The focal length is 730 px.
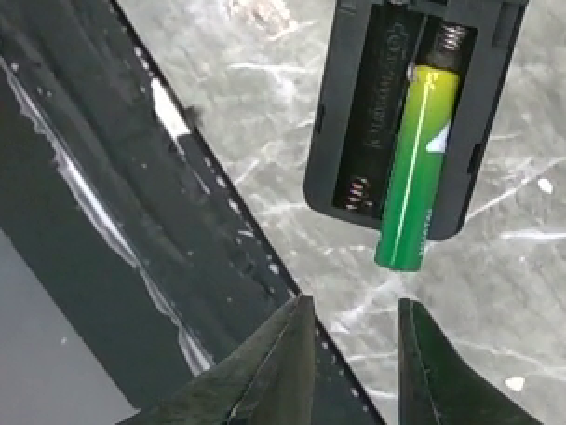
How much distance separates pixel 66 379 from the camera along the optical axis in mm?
422

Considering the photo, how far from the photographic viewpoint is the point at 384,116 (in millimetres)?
158

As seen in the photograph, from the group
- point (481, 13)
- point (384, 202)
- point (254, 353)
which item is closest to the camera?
point (254, 353)

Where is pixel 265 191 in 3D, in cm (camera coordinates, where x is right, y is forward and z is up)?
(-0.8, 37.0, 1.1)

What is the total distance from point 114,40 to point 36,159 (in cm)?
7.4

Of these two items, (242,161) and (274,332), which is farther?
(242,161)

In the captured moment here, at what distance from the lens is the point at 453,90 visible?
0.481ft

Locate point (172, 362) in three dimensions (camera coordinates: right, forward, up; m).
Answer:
(-0.058, 0.404, -0.081)

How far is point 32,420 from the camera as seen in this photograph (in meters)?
0.435

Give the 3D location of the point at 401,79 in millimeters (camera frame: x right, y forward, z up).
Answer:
(25, 154, 28)

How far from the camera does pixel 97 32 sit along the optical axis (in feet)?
1.197

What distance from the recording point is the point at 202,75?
14.18 inches

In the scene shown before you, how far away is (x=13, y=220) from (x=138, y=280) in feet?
0.235

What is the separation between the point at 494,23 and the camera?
139mm

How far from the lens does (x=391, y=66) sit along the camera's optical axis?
0.503 ft

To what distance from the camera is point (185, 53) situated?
0.359 metres

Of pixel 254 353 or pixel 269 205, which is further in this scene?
pixel 269 205

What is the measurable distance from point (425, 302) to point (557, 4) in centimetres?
15.7

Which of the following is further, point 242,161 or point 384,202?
point 242,161

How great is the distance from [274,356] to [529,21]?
0.852 feet

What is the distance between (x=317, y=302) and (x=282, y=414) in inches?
10.49

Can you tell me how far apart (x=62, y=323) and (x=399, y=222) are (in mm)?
301

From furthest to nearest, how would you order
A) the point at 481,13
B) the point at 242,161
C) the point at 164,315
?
the point at 164,315 → the point at 242,161 → the point at 481,13
